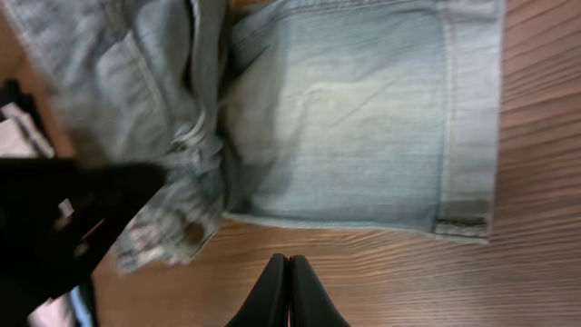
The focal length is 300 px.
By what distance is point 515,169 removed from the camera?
0.700ft

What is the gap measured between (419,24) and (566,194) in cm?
16.2

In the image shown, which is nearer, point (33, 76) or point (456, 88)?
point (456, 88)

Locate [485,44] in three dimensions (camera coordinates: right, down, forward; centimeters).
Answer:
(14.5, -8.7, 21.4)

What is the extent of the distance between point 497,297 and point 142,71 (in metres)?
0.303

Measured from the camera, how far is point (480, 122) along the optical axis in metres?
0.221

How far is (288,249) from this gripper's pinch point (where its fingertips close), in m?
0.233

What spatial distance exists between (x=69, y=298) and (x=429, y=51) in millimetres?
693

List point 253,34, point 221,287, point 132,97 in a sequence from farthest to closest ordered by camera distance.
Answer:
1. point 221,287
2. point 253,34
3. point 132,97

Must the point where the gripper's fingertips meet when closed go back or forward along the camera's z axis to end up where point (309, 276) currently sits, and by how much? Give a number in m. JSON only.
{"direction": "back", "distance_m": 0.020}

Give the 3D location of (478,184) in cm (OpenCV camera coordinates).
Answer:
(14.8, 1.7, 22.6)

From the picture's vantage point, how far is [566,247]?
8.03 inches

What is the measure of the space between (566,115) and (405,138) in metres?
0.103

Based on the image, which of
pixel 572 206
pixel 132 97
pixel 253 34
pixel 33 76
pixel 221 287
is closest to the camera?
pixel 132 97

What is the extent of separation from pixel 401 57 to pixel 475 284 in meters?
0.194

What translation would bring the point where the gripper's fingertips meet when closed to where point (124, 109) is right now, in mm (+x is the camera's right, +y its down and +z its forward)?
(-99, -67, 83)

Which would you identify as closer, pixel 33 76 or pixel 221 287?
pixel 221 287

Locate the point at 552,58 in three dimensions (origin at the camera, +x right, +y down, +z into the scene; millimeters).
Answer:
(179, -70, 197)

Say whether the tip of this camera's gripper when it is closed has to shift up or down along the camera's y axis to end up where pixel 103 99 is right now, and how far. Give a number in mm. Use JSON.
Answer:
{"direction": "up", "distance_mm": 72}

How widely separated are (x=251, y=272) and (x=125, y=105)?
0.800 ft

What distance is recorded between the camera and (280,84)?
0.303m

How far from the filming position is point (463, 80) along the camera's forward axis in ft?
0.733

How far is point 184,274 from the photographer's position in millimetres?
410

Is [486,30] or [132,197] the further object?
[486,30]

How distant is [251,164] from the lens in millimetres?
328

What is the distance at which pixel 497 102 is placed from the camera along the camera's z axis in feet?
0.704

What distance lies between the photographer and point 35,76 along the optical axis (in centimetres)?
56.8
